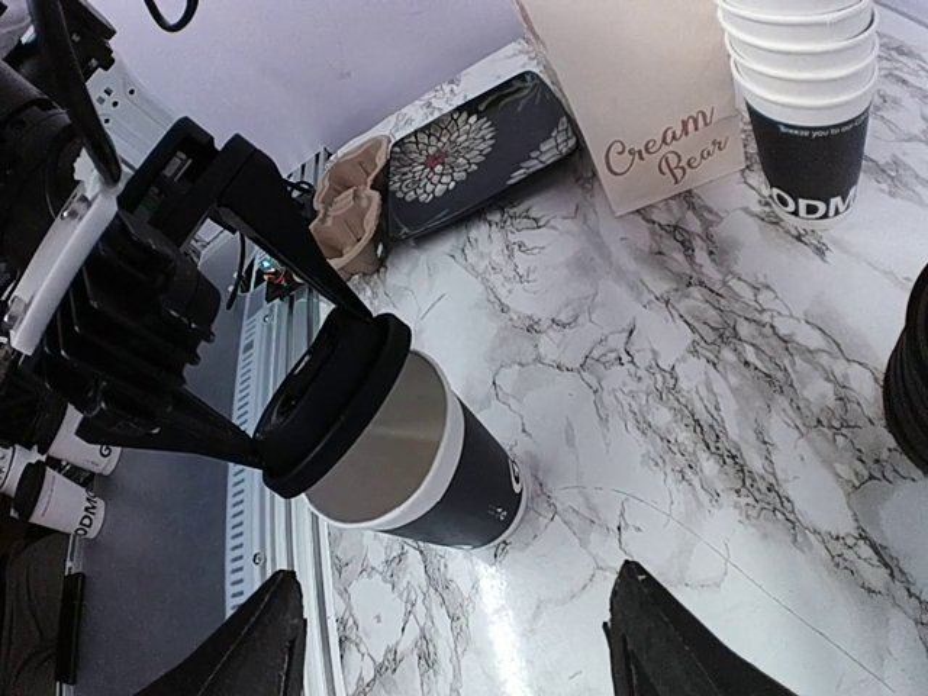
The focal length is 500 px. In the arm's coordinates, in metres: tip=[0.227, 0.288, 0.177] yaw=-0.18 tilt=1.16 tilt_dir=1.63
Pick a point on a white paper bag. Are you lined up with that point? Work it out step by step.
White paper bag: pixel (640, 65)
Spot straight below the gripper: (618, 627)
Gap right in the image ≈ 0.103 m
Gap up in the image ≈ 0.269 m
Image right, in the arm's axes = (cos(yaw), sin(yaw)) = (cos(-0.18), sin(-0.18)) = (0.984, -0.179)
Image up, in the arm's axes = (-sin(yaw), cos(yaw)) = (0.179, 0.984)
Move = gap right · image right + gap up · image up = 0.103 · (0.984, -0.179) + 0.269 · (0.179, 0.984) = (0.150, 0.246) m
New position = tip + move = (0.227, 0.288) + (0.150, 0.246) = (0.377, 0.534) m
Distance to move = √(0.150² + 0.246²) = 0.288 m
Lined up (within 0.02 m)? 0.288 ≥ 0.02, so no
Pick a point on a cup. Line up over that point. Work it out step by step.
Cup: pixel (809, 141)
Spot straight below the gripper: (618, 627)
Gap right in the image ≈ 0.170 m
Gap up in the image ≈ 0.188 m
Image right, in the arm's axes = (cos(yaw), sin(yaw)) = (cos(-0.18), sin(-0.18)) = (0.984, -0.179)
Image up, in the arm's axes = (-sin(yaw), cos(yaw)) = (0.179, 0.984)
Move = gap right · image right + gap up · image up = 0.170 · (0.984, -0.179) + 0.188 · (0.179, 0.984) = (0.201, 0.155) m
New position = tip + move = (0.227, 0.288) + (0.201, 0.155) = (0.428, 0.443) m
Distance to move = √(0.201² + 0.155²) = 0.254 m
Lined up already (within 0.02 m)? 0.254 ≥ 0.02, so no
